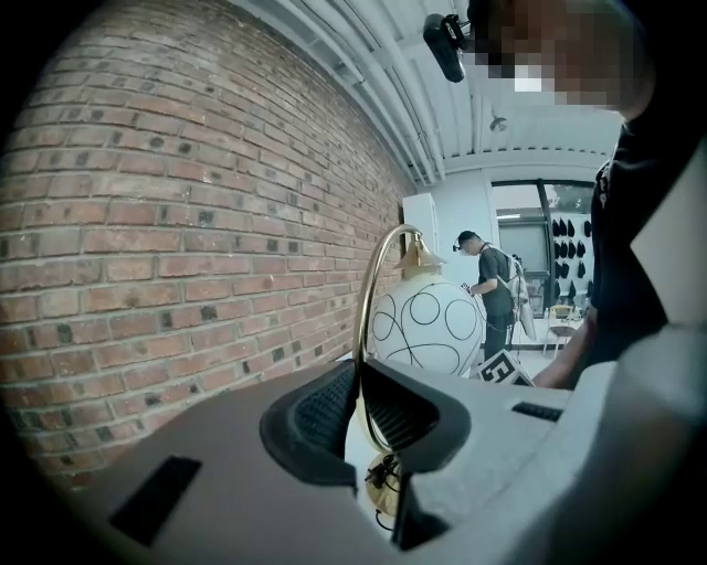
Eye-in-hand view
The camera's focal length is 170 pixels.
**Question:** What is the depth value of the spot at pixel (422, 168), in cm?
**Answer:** 184

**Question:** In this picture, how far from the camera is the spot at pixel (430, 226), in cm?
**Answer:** 135

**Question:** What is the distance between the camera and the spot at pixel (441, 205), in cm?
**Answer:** 221

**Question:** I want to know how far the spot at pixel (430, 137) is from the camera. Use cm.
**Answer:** 122

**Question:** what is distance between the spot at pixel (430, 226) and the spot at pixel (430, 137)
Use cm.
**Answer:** 91

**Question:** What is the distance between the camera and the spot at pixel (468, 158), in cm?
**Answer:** 181

